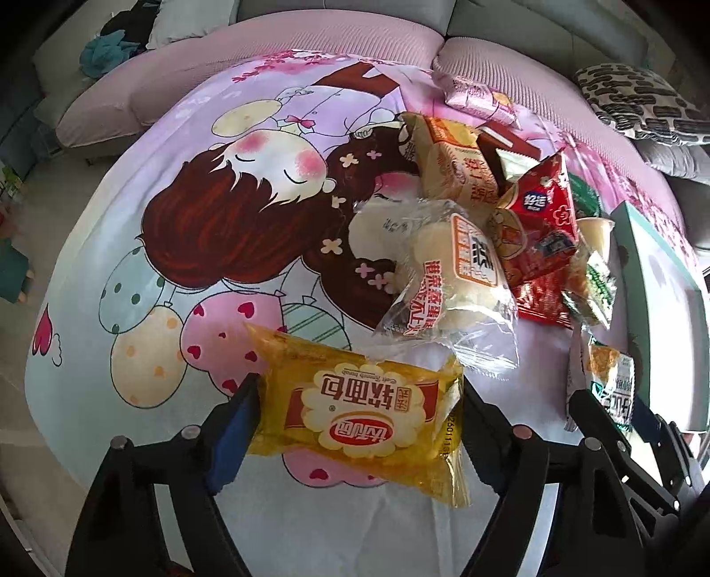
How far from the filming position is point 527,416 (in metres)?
0.128

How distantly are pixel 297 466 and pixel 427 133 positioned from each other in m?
0.218

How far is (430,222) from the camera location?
10.8 centimetres

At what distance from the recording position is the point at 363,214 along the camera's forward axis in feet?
0.552

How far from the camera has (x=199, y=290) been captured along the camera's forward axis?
0.140m

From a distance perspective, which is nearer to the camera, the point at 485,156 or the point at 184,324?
the point at 184,324

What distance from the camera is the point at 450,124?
15.9 cm

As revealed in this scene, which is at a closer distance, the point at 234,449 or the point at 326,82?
the point at 234,449

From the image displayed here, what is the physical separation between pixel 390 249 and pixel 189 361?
0.436 ft

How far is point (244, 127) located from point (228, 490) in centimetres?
26.2

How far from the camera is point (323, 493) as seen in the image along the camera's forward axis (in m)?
0.112

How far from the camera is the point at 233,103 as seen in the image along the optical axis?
7.90 inches

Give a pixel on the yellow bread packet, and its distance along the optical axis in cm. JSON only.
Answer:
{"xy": [360, 417], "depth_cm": 9.1}

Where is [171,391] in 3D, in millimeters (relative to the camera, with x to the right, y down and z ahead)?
(-101, 48, 121)

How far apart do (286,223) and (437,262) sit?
0.341ft

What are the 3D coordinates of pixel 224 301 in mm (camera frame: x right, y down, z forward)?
(-73, -2, 141)

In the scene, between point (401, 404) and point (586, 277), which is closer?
point (401, 404)

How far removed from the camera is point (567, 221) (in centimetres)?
10.5
